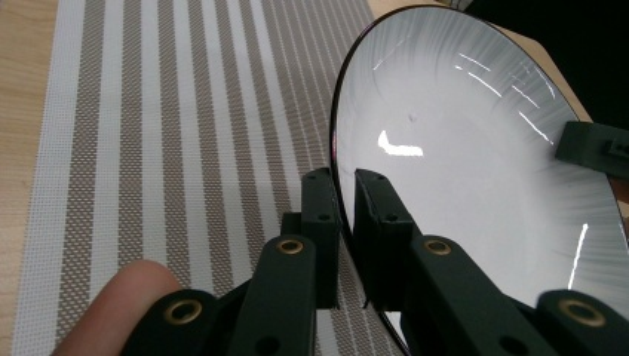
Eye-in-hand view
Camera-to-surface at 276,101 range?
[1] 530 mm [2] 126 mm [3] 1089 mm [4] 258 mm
[4] 258 mm
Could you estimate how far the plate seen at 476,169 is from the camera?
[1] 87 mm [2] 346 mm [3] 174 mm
[3] 174 mm
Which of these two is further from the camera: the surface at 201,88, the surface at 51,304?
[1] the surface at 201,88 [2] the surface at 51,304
[1] the surface at 201,88
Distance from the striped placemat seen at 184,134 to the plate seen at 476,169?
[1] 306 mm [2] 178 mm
[2] 178 mm
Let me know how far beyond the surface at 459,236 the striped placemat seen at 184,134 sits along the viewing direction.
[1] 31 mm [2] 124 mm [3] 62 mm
[3] 62 mm
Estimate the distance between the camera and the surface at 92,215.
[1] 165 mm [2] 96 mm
[1] 165 mm
